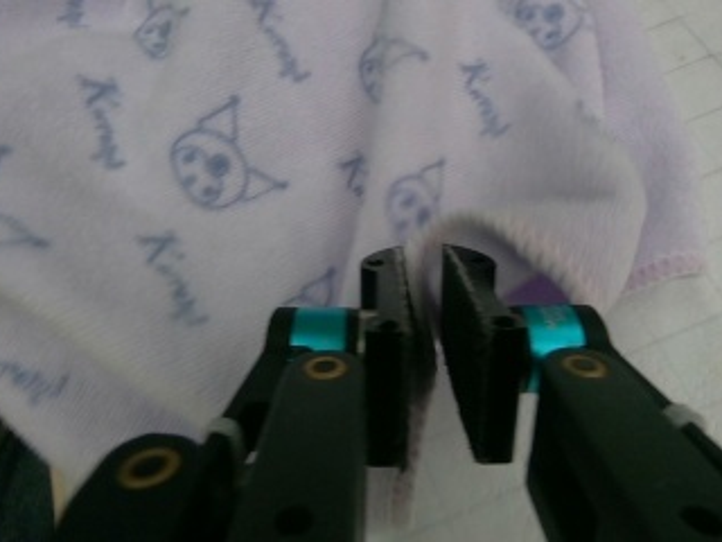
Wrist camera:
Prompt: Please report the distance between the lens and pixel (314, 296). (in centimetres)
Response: Pixel (314, 296) sits about 13.8 cm away.

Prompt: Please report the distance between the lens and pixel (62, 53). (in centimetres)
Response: Pixel (62, 53) sits about 16.9 cm away.

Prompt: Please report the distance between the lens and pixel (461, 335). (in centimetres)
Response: Pixel (461, 335) sits about 8.9 cm away.

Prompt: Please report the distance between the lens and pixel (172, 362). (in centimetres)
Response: Pixel (172, 362) sits about 12.8 cm away.

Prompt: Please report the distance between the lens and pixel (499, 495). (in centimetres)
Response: Pixel (499, 495) sits about 12.3 cm away.

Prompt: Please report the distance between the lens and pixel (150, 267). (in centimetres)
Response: Pixel (150, 267) sits about 14.0 cm away.

